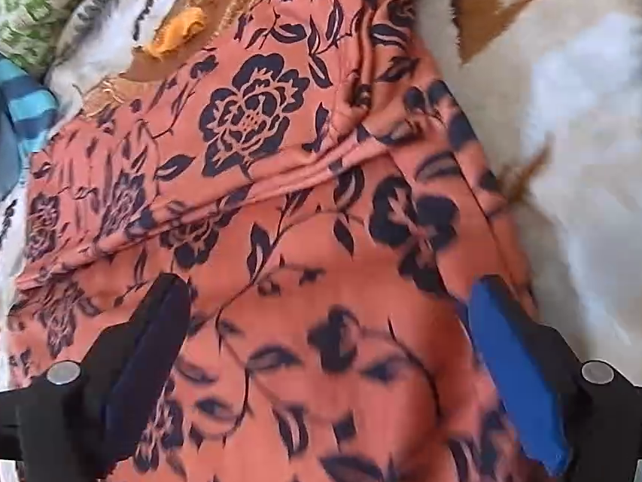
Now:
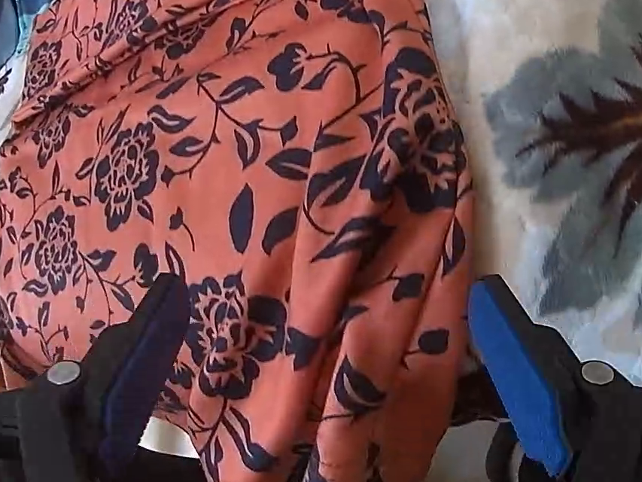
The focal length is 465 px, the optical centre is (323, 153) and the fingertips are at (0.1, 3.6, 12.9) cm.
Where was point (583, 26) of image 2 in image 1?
out of view
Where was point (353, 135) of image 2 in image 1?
[433, 468]
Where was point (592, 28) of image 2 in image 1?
out of view
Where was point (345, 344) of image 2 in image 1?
out of view
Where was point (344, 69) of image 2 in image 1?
[417, 377]
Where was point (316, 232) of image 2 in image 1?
out of view
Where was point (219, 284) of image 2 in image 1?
out of view
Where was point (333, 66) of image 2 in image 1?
[401, 369]
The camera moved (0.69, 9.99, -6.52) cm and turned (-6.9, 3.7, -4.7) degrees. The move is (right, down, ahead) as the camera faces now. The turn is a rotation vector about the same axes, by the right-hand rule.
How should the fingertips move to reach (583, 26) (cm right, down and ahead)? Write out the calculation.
In image 1: out of view, so can't triangulate
Estimated depth ≈ 15.7 cm
Right of the camera ≈ 10.2 cm
Down from the camera ≈ -5.0 cm
Offset = (right, down, depth) - fingertips = (10.2, -5.0, 15.7) - (0.1, 3.6, 12.9) = (10.1, -8.6, 2.8) cm
If I closed now, would that point be between the fingertips? no
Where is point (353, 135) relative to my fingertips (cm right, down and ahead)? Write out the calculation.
In image 1: (433, 468)
Lens distortion: too large to triangulate
Estimated depth ≈ 20.5 cm
Right of the camera = (x - centre x) × depth / focal length = (353 - 323) × 20.5 / 465 = 1.3 cm
Down from the camera = (y - centre y) × depth / focal length = (135 - 153) × 20.5 / 465 = -0.8 cm
Offset = (right, down, depth) - fingertips = (1.3, -0.8, 20.5) - (0.1, 3.6, 12.9) = (1.2, -4.4, 7.6) cm
If I closed now, would that point be between the fingertips? no
